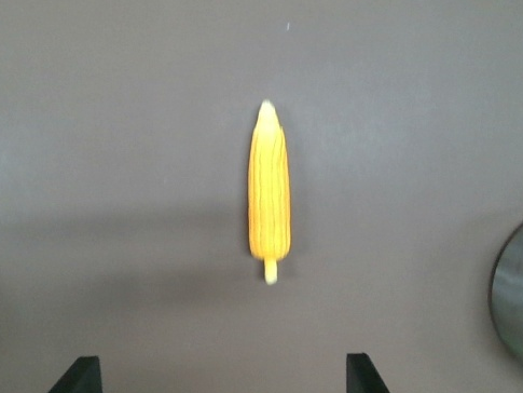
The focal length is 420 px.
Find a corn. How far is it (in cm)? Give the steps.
Location: (267, 168)
Edge pixels: (266, 100), (270, 284)
Span in pixels = √((270 - 266)² + (284 - 100)²) = 184 px
Actual span ≈ 21.4 cm
Depth = focal length × actual span / span in pixels = 420 × 21.4 / 184 = 48.8 cm
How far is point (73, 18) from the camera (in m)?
0.49
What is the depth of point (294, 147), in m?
0.50
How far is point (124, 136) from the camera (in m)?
0.50
